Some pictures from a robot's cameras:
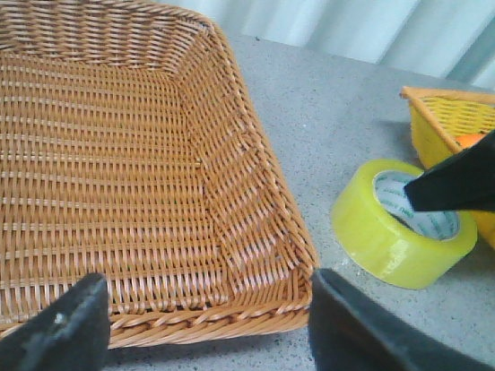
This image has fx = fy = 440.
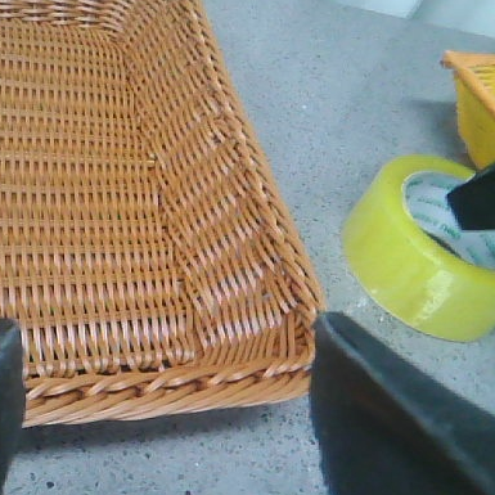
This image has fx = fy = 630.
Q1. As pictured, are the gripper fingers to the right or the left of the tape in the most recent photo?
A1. left

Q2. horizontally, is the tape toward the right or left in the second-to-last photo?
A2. right

